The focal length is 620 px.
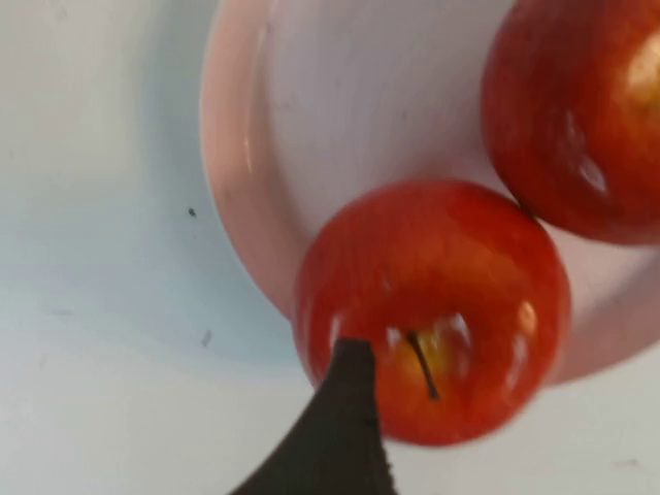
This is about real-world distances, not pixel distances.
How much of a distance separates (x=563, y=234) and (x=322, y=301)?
0.103m

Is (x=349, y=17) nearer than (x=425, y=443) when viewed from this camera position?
No

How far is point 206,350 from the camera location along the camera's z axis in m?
0.249

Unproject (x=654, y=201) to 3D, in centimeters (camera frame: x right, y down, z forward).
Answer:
(7.6, -1.4, 14.7)

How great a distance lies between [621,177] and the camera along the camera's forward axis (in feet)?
0.480

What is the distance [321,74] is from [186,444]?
15.9cm

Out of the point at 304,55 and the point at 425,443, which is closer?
the point at 425,443

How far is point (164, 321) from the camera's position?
247 millimetres

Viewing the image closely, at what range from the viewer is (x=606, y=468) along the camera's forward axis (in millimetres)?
247

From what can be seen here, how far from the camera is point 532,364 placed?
0.164m

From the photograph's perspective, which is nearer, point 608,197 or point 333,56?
point 608,197

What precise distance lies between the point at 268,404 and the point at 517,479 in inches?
4.08

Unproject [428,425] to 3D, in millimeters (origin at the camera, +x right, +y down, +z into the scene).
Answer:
(27, 44, 168)

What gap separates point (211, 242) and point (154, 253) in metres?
0.023

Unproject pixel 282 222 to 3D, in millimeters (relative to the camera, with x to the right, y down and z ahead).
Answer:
(-16, -14, 227)

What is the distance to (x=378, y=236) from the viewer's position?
163 millimetres

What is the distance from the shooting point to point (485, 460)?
25.1 cm

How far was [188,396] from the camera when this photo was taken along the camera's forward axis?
0.256m

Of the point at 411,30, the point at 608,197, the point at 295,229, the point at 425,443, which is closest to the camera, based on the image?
the point at 608,197

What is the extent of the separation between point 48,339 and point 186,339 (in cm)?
5.6

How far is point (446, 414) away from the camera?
0.548ft

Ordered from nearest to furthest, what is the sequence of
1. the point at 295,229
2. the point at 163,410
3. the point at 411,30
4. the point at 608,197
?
the point at 608,197 < the point at 411,30 < the point at 295,229 < the point at 163,410

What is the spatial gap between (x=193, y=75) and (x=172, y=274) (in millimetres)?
75
